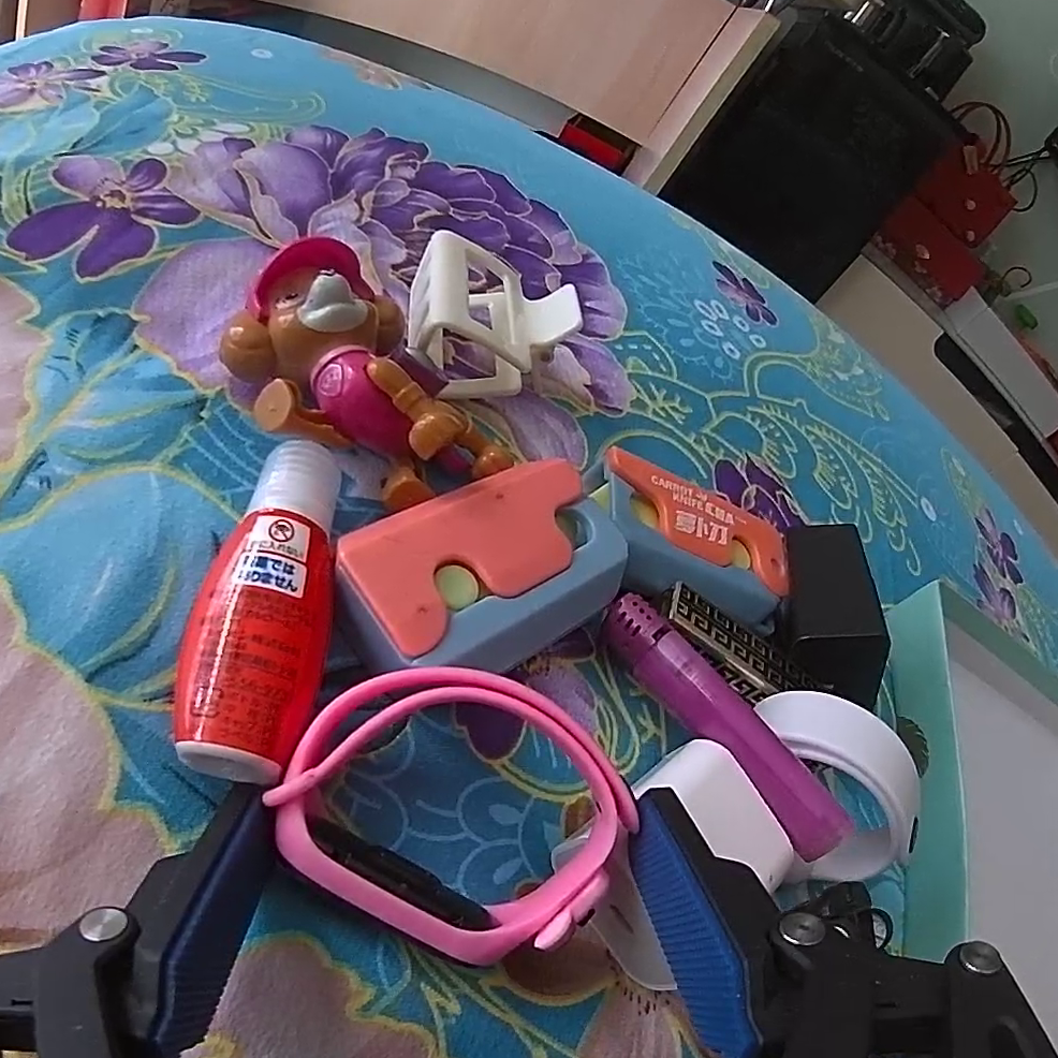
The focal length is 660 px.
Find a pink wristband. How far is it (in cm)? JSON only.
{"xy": [549, 912], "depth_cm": 10.6}
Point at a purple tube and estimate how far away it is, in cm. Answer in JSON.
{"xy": [675, 675], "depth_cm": 14.9}
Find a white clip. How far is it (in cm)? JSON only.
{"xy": [519, 331], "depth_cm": 18.5}
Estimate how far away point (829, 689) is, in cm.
17.5
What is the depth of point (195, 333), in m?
0.167
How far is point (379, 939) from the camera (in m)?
0.116
